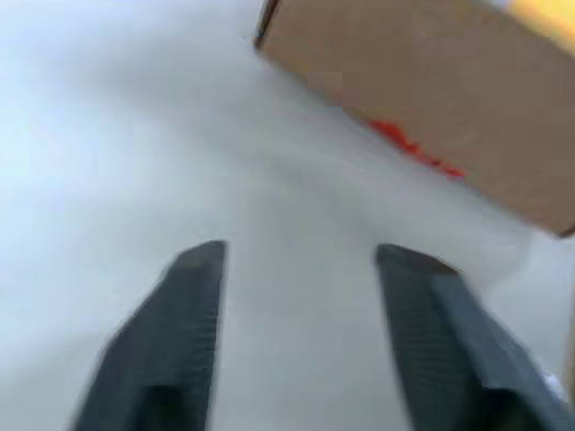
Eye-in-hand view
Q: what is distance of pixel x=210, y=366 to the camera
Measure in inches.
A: The camera is 2.9 in from pixel x=210, y=366.
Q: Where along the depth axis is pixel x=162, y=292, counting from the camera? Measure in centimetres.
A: Roughly 7.4 cm.
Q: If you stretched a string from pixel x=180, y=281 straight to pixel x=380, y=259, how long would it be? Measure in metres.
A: About 0.047 m.
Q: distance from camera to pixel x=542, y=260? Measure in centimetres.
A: Roughly 17.8 cm from the viewpoint.
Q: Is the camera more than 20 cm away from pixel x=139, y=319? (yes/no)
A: No
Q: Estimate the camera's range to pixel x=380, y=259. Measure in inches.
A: It's roughly 3.9 in from the lens.
